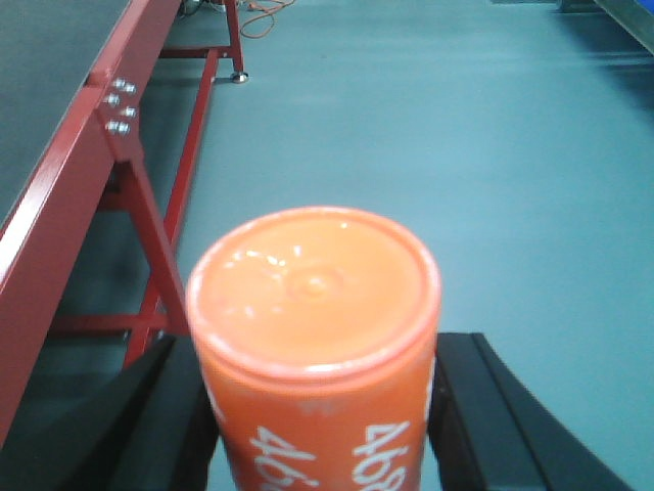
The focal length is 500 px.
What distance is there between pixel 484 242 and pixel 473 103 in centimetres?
75.9

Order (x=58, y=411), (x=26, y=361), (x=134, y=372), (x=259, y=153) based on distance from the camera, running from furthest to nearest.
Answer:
(x=259, y=153), (x=58, y=411), (x=26, y=361), (x=134, y=372)

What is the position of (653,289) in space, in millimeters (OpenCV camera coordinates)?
(958, 189, 1441)

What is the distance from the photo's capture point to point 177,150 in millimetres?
1835

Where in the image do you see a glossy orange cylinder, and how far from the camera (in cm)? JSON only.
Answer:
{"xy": [315, 308], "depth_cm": 9.8}

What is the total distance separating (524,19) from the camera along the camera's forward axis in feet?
8.437

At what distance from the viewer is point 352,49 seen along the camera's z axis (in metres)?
2.359

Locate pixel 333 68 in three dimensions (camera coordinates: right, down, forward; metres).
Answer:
(0.081, -0.690, 2.247)

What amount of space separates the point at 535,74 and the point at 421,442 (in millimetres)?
2409

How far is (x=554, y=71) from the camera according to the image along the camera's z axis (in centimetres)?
223.3

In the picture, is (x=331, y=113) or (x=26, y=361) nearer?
(x=26, y=361)

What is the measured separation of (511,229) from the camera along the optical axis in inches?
62.69

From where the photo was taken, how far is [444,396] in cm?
10.8

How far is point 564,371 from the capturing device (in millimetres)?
1271

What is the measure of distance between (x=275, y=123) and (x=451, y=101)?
2.382 feet

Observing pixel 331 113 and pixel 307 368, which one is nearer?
pixel 307 368

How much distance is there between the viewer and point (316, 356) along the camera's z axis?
0.288 ft

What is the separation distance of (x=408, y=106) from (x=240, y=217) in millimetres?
876
